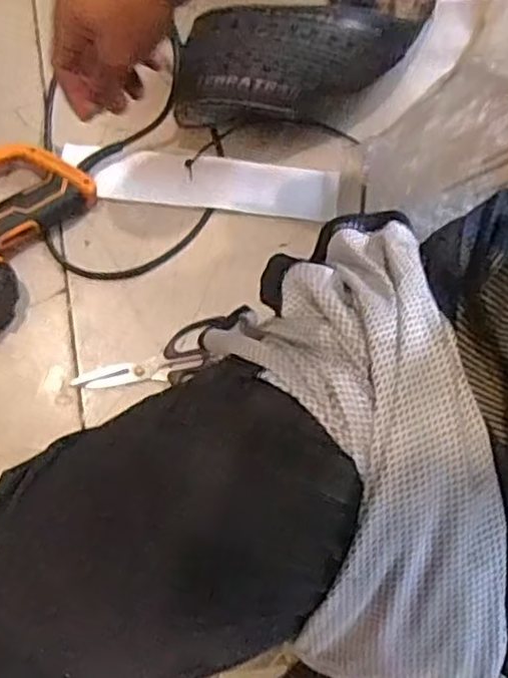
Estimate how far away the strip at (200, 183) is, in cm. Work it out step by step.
Edge pixels: (92, 171), (337, 197)
Real size ≈ 27.1 cm
Size in pixels = √((337 − 92)² + (197 − 171)²) = 246 px
Focal length ≈ 680 px
Depth = focal length × real size / size in pixels = 680 × 27.1 / 246 = 74.9 cm
